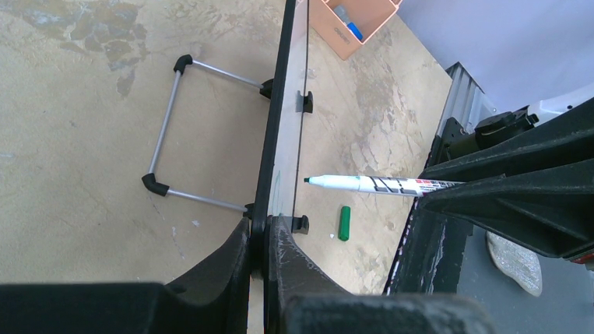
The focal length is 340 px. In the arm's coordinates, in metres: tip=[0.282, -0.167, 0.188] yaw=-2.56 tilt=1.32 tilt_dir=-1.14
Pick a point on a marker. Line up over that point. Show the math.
Marker: at (414, 188)
Going straight down, the gripper lands at: (171, 275)
Gap right in the picture ≈ 0.089 m
Gap up in the picture ≈ 0.031 m
Picture right, in the arm's axes = (cos(yaw), sin(yaw)) = (cos(-2.56), sin(-2.56)) = (-0.836, -0.549)
Picture up, in the arm's axes = (-sin(yaw), cos(yaw)) = (0.549, -0.836)
Move = gap right × picture right + gap up × picture up = 0.089 × (-0.836, -0.549) + 0.031 × (0.549, -0.836) = (-0.057, -0.075) m
New position = tip + move = (0.282, -0.167) + (-0.057, -0.075) = (0.225, -0.242) m
Length of the move = √((-0.057)² + (-0.075)²) = 0.094 m
Lined up already (within 0.02 m)? 0.094 ≥ 0.02, so no
